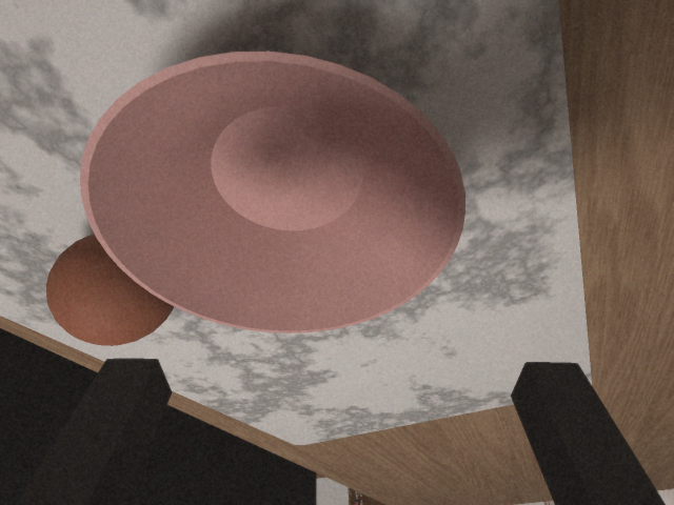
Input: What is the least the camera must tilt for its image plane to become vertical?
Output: 42 deg
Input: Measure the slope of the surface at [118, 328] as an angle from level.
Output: 24 deg
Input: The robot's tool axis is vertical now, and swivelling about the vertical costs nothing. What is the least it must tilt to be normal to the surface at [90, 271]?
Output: 65 deg
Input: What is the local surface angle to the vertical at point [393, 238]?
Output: 39 deg
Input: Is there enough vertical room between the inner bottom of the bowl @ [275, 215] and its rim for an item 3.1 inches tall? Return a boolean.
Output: false
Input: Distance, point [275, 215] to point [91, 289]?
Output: 3.3 inches
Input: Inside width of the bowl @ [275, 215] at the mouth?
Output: 4.9 inches
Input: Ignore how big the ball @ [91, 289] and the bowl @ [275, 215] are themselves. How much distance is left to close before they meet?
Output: 0.5 inches
